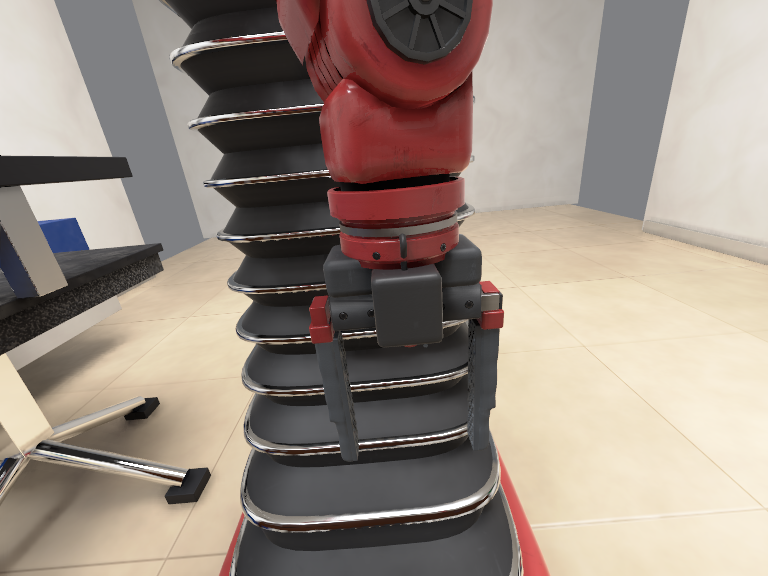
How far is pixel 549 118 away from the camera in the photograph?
356.8cm

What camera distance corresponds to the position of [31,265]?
482mm

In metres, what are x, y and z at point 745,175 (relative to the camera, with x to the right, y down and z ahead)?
(2.034, -0.633, 1.813)

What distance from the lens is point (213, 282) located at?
230.2 centimetres

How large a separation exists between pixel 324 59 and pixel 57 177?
65.1 centimetres

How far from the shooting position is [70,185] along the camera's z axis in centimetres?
195.3

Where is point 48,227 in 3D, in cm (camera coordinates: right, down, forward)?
(-123.9, -22.3, 119.0)

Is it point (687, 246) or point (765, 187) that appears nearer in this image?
point (765, 187)

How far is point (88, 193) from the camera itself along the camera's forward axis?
6.788ft

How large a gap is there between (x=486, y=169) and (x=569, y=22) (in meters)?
1.548

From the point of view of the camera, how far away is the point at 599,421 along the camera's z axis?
0.871 meters

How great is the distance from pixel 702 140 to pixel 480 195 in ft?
6.633

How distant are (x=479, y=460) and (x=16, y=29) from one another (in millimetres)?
2951

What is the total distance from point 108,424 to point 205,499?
536 mm

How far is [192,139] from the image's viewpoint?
3558 millimetres

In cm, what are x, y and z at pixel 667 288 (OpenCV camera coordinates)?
(138.6, 0.2, 157.5)

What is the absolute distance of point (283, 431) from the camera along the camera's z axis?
40.5 cm

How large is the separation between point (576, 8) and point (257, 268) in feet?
14.604

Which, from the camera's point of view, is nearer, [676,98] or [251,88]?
[251,88]

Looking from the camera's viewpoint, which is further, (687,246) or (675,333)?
(687,246)

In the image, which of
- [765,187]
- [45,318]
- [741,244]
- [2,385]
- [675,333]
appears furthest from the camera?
[741,244]

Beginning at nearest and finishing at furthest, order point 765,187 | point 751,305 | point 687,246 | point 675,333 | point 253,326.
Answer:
1. point 253,326
2. point 675,333
3. point 751,305
4. point 765,187
5. point 687,246

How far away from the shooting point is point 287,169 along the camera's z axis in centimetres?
34.9
